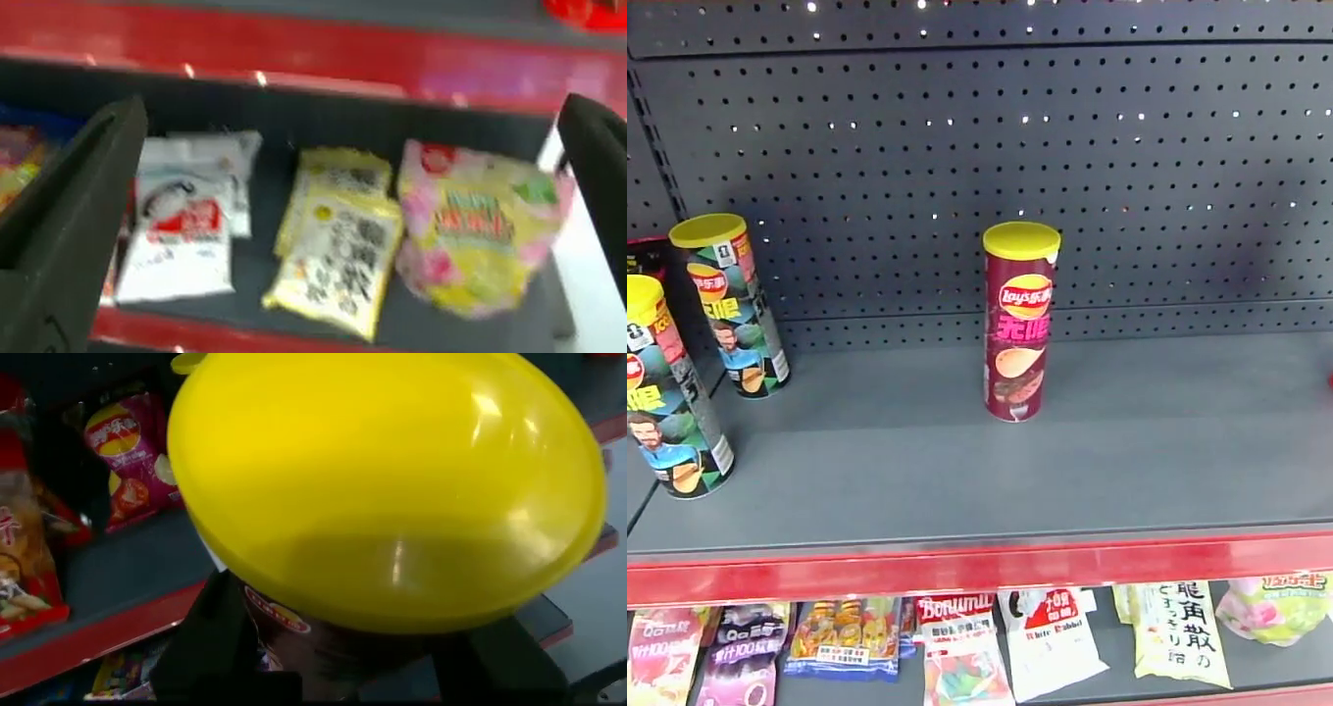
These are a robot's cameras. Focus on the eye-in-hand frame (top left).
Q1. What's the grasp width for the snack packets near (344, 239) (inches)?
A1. It measures about 4.7 inches.

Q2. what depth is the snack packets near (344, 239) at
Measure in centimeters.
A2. Depth: 68.7 centimeters.

